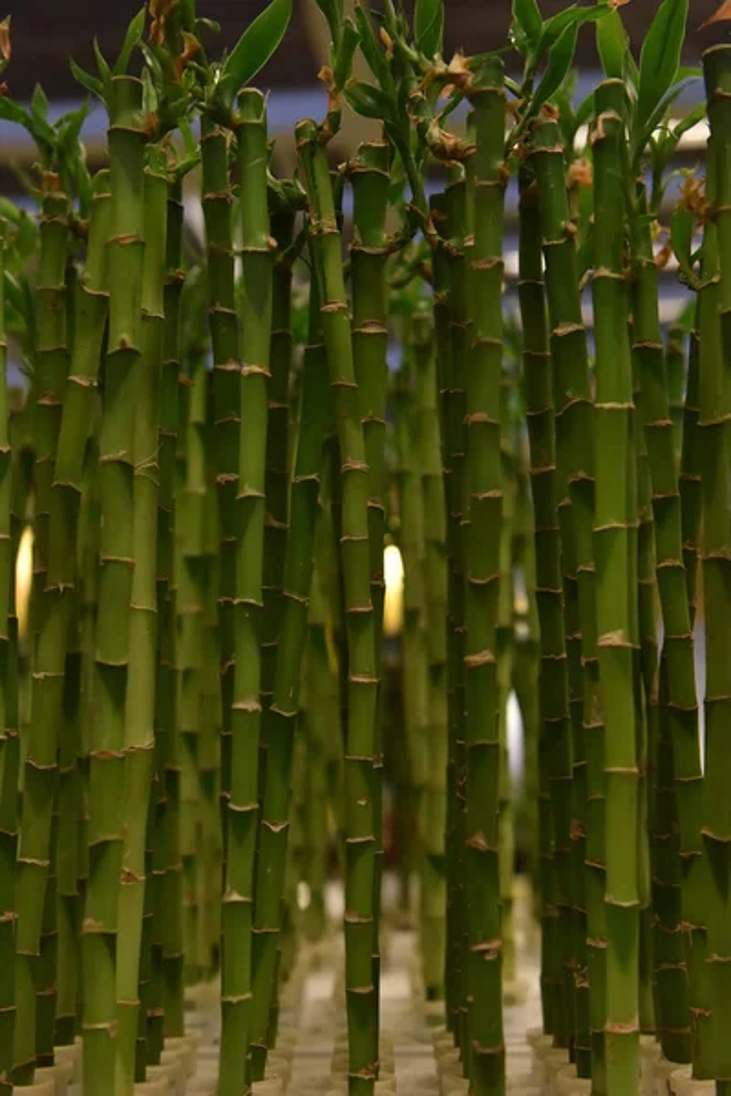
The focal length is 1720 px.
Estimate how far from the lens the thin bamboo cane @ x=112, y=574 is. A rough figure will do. 24 in
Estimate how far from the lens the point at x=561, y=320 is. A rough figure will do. 25 in
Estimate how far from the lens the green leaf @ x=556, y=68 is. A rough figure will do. 25 in
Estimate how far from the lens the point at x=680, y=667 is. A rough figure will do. 26 in
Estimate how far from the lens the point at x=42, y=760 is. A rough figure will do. 26 in
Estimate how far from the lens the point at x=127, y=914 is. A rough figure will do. 24 in
